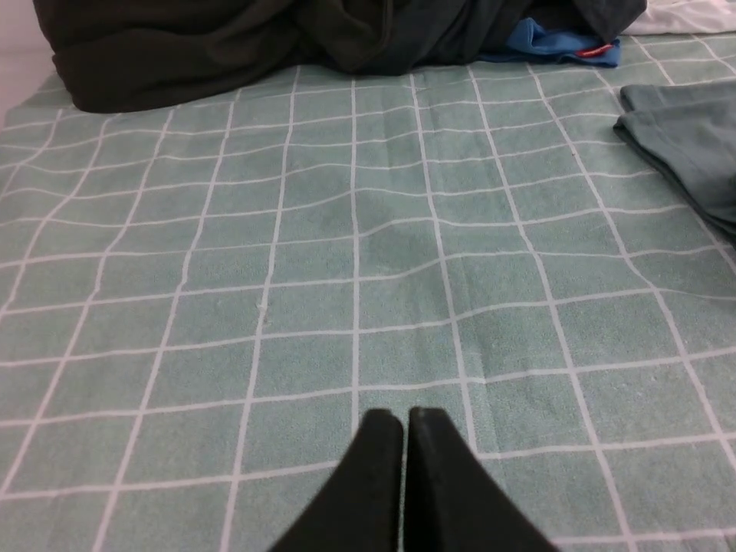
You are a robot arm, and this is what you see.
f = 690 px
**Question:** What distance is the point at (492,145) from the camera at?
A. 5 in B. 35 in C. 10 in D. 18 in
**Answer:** D

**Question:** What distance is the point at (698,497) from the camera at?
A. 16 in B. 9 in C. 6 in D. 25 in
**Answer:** B

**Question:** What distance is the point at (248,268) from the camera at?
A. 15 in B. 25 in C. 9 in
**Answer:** A

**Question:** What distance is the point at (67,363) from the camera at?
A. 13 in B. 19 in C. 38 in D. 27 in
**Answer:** A

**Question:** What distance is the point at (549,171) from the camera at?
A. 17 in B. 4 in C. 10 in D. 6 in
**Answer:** A

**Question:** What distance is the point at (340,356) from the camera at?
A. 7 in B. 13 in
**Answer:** B

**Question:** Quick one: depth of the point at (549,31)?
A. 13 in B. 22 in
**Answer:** B

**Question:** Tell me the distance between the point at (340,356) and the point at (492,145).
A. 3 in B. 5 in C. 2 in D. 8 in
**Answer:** D

